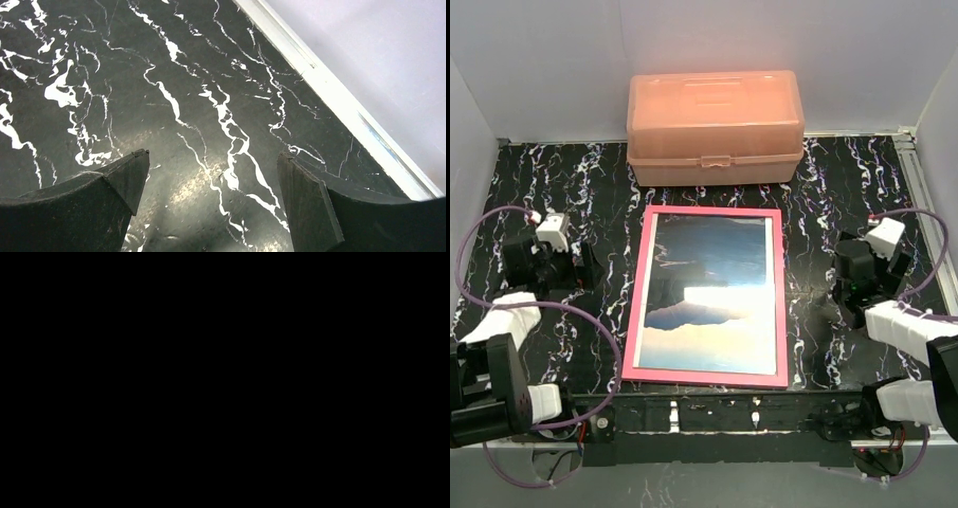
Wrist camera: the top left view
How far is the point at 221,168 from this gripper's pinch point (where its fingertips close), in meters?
0.075

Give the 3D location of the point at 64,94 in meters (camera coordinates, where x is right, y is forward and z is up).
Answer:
(-0.162, 0.231, 0.035)

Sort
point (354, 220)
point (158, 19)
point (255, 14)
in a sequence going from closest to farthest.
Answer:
point (354, 220), point (158, 19), point (255, 14)

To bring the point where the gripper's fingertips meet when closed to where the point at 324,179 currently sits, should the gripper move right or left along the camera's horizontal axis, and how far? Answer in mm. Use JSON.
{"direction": "right", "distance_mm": 49}

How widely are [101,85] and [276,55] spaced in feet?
0.670

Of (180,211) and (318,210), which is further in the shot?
(180,211)

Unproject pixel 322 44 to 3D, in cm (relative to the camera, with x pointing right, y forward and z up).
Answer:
(13.1, 30.1, 11.2)

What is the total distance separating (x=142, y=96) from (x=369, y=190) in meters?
0.218

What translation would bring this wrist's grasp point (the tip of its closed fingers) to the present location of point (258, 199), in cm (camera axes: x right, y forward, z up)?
(4.1, 6.5, -5.0)

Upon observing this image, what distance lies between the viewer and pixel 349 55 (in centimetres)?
27.9

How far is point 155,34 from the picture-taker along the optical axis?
0.272 meters

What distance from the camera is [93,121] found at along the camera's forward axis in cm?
22.4

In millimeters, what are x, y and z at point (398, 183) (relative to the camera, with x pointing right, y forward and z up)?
(186, 238, -58)

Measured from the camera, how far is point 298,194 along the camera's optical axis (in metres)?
0.110

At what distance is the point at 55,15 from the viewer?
0.872 feet

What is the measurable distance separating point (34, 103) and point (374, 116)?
384 mm

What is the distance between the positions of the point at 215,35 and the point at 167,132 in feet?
0.455

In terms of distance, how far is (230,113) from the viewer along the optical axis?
9.62 inches

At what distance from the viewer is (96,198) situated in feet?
0.287

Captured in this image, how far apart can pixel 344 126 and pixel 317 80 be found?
0.210 feet

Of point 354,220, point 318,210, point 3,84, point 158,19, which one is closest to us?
point 354,220

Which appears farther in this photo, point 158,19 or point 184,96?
point 158,19

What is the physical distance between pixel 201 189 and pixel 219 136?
5.5 centimetres

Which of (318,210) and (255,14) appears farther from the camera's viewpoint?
(255,14)

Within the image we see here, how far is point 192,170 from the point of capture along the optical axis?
8.55 inches

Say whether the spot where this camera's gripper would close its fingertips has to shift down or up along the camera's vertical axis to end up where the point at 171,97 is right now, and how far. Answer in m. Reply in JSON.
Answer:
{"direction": "up", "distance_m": 0.050}

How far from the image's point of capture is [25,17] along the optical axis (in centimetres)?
26.0
